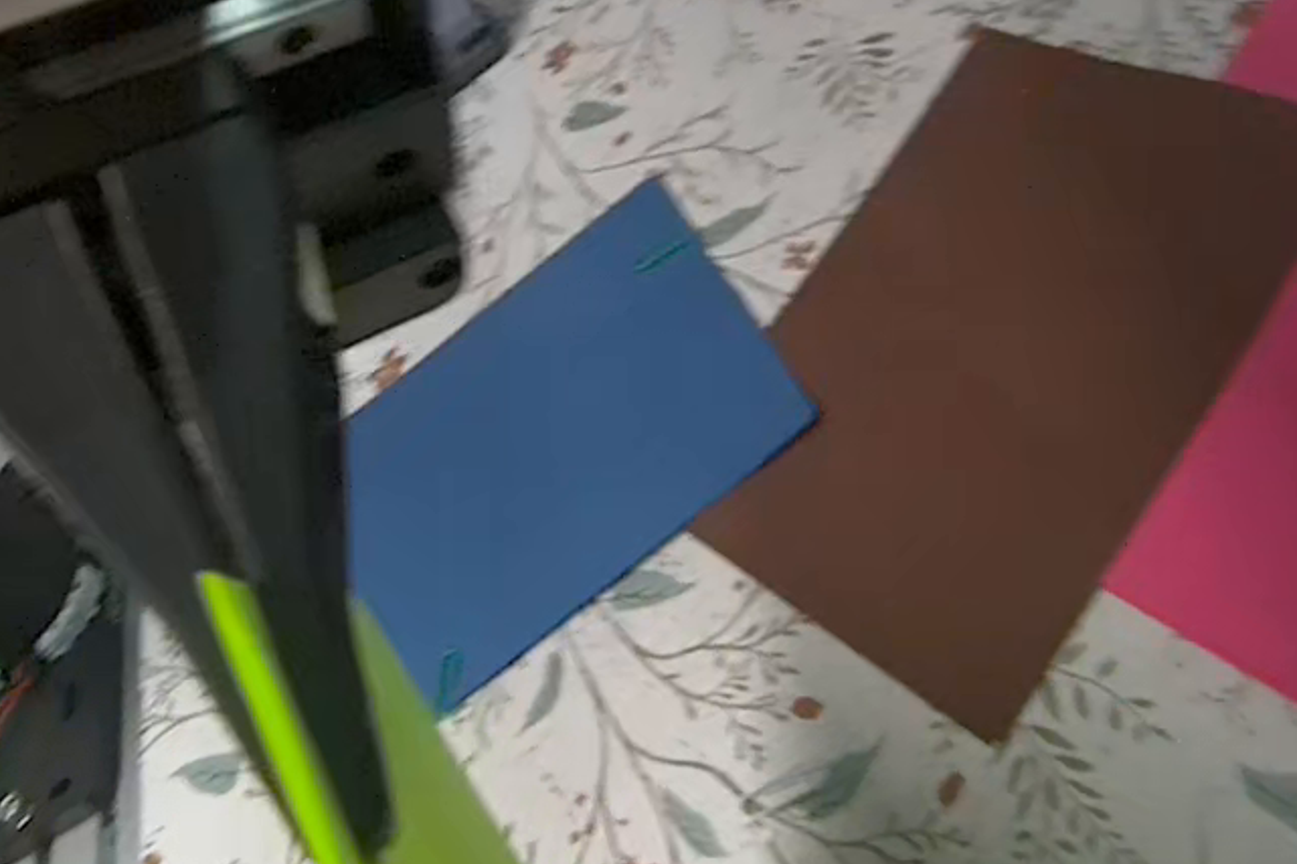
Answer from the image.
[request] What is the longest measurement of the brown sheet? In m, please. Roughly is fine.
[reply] 0.21 meters
